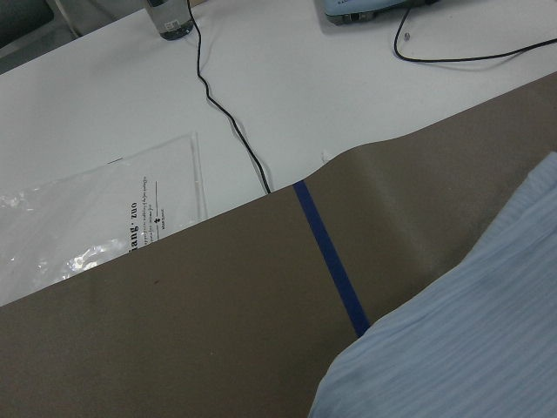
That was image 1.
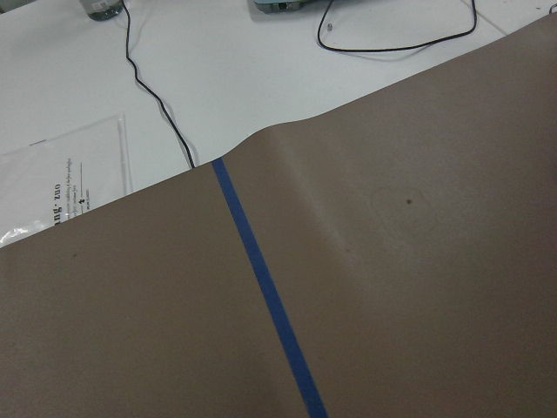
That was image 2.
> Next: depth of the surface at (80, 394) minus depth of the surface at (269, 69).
About -11.9 inches
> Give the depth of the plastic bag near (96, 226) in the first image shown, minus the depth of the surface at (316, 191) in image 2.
7.9 inches
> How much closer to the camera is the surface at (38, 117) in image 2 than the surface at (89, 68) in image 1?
6.5 inches
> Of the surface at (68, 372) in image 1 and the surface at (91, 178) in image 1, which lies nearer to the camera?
The surface at (68, 372) in image 1
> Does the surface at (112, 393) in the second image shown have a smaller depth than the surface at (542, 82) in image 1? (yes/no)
Yes
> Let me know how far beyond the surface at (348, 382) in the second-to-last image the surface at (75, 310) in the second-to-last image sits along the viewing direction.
About 3.5 inches
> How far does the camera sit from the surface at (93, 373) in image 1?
About 11.5 inches
